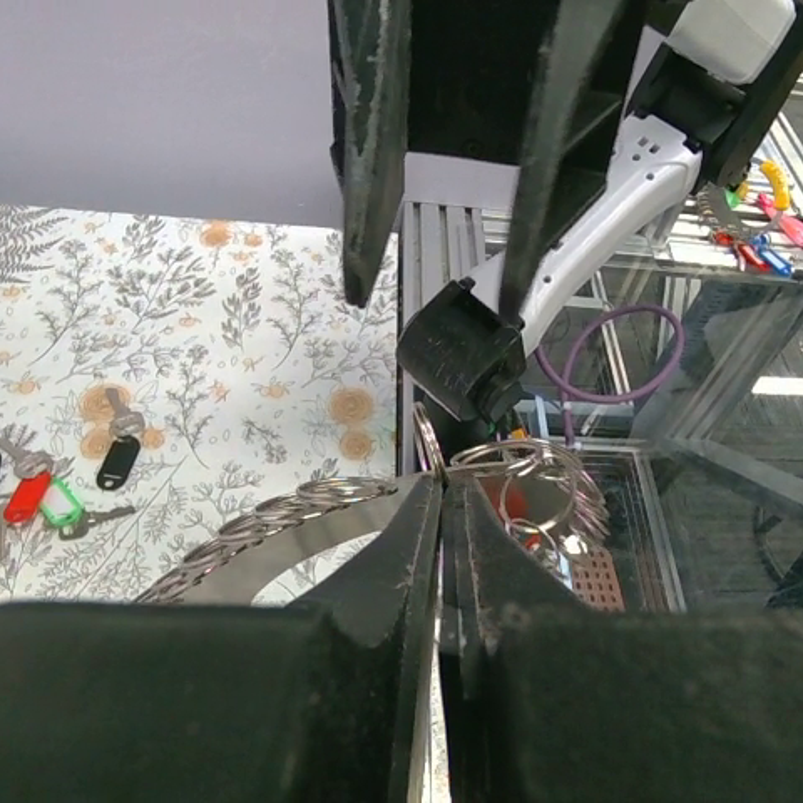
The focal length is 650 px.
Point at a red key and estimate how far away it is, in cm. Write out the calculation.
Location: (22, 509)
Edges: (15, 522), (38, 474)
Size in the image = √((38 − 15)² + (522 − 474)²) = 53 px
Real size ≈ 3.8 cm
Depth = focal length × real size ÷ size in the image = 650 × 3.8 ÷ 53 = 46.6 cm
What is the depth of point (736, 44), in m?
0.389
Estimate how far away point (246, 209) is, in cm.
73.7
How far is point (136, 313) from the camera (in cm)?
59.6
